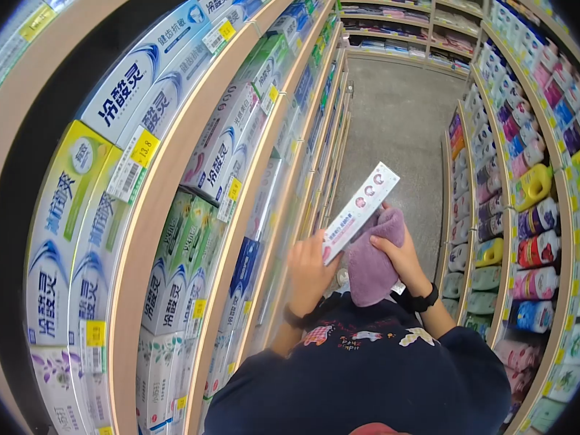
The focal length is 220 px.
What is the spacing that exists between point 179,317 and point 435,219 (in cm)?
170.6

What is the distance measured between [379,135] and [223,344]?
1.697 meters

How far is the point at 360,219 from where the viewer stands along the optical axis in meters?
0.361

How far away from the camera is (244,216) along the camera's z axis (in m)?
0.417

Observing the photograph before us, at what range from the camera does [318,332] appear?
301mm

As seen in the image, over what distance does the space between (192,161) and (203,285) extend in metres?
0.215

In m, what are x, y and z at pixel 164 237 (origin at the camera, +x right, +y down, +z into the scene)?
(-0.188, 0.030, 0.294)

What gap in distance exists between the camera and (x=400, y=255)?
328mm

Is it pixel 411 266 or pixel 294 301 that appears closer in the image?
pixel 411 266

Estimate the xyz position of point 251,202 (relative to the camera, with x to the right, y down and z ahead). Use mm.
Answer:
(-75, -29, 429)

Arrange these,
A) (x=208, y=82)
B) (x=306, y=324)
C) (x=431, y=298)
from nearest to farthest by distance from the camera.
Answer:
(x=208, y=82)
(x=431, y=298)
(x=306, y=324)

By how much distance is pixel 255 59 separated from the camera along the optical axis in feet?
1.289

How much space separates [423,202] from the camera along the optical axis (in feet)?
4.775

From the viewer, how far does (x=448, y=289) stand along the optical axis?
1047mm

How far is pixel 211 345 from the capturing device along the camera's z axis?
1.221ft

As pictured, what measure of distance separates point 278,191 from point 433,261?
1.376 m

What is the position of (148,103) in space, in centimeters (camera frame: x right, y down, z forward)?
(-15.8, -12.8, 18.7)

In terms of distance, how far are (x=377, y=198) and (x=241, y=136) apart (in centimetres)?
26.4

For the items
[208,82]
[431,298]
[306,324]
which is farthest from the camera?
[306,324]

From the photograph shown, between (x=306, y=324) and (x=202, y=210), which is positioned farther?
(x=306, y=324)

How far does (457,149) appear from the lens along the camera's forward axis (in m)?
1.204

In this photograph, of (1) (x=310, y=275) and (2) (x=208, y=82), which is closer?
(2) (x=208, y=82)

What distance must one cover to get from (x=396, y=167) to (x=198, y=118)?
1.549 metres
